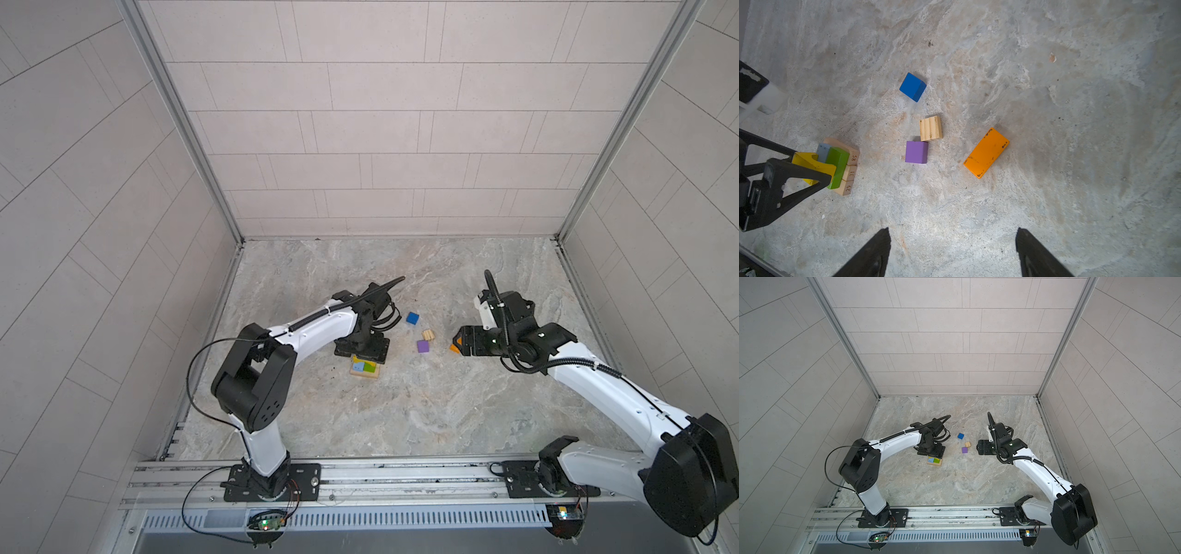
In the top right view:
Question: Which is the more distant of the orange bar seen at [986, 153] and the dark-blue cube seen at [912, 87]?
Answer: the dark-blue cube

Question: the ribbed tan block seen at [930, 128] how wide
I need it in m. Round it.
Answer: 0.03 meters

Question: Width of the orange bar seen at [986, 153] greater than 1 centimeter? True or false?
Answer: true

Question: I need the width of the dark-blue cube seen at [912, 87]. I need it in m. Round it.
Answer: 0.03 meters

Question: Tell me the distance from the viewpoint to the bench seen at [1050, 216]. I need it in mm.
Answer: 182 millimeters

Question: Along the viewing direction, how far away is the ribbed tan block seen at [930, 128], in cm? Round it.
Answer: 22 centimeters

